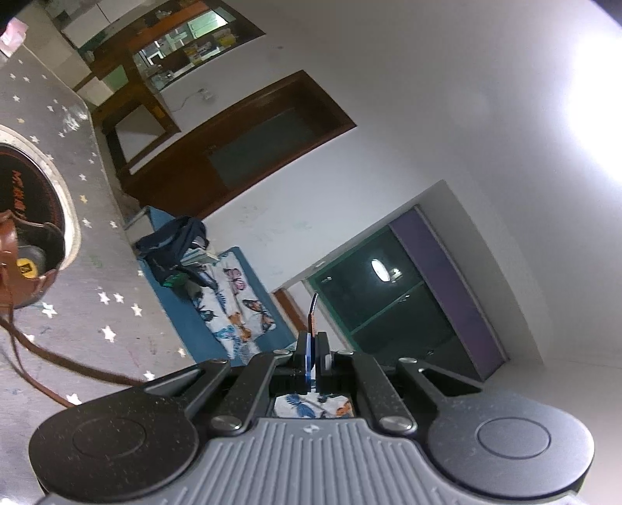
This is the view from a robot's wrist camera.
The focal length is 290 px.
> I'm checking: the spot at (261,404) further than 0.4 feet from the camera? Reply YES or NO.
NO
> How much farther away does the spot at (255,57) sit than the spot at (435,84) in feet? Digits only.
1.7
> Find the distance between the spot at (296,29) and the camera. [feet] Digits only.
7.8
> How far away from the viewer does the spot at (472,251) sit in feet? Digits only.
7.7
> How far back from the lens is the spot at (329,326) in feet? Digits only.
8.5
> Estimate how far from the lens the spot at (349,375) is. [feet] Digits only.
0.3
> If you measured straight from the spot at (472,251) to the spot at (349,375) with a ruler, what would you get in feet? Digits only.
8.9
